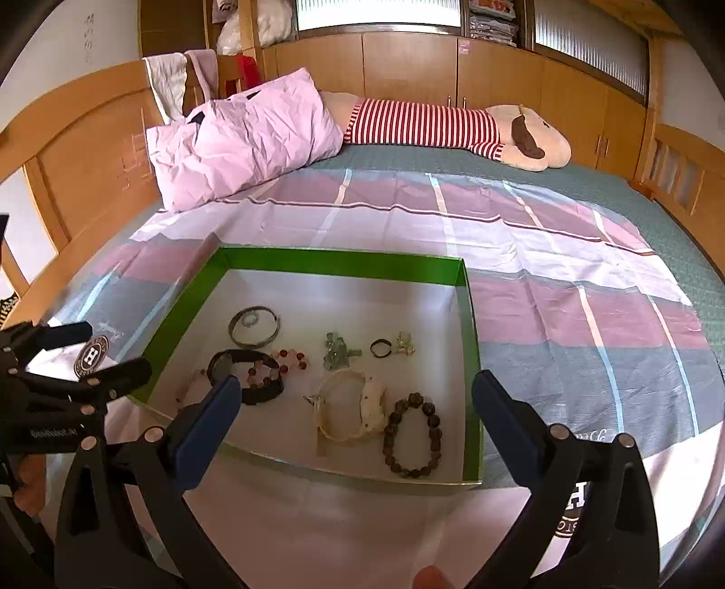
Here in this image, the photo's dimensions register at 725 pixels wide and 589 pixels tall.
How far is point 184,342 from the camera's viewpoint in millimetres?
244

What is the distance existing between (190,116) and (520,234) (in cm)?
86.8

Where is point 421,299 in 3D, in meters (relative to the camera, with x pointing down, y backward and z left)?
(0.004, -0.295, -0.068)

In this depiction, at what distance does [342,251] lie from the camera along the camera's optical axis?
27.2 centimetres

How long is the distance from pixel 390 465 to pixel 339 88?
4.080 feet

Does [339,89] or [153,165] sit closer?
[153,165]

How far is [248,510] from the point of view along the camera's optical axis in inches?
6.24

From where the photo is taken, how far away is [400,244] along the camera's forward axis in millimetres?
402

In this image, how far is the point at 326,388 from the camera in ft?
0.74

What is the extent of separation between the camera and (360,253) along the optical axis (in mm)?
270

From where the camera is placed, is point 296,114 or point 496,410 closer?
point 496,410

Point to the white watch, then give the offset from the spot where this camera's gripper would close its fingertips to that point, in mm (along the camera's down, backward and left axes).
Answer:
[351, 410], offset (62, -96, 7)

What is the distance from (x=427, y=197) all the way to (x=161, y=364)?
20.20 inches

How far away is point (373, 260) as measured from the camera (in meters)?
0.27

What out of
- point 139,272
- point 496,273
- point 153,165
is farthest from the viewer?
point 153,165

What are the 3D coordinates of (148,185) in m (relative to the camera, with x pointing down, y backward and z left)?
(-0.295, -0.551, 0.564)

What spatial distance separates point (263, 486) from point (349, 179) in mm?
596

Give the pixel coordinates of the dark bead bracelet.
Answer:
[412,435]

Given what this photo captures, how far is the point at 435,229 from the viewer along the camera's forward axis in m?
0.43
